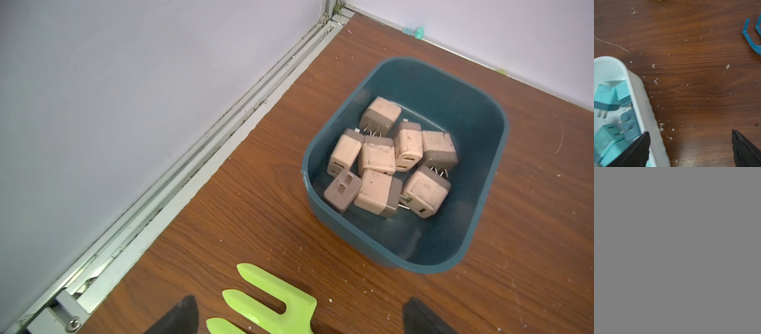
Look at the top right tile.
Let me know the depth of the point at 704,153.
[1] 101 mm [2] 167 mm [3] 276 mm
2
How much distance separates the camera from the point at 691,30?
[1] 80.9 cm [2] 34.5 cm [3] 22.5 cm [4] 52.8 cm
3
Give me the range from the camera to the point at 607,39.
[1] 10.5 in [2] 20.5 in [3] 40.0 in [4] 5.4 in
1
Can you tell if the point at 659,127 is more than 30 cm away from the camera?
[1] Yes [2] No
2
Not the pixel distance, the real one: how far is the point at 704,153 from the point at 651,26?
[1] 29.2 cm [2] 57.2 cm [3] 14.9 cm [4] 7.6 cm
1
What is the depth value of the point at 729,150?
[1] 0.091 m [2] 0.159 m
2
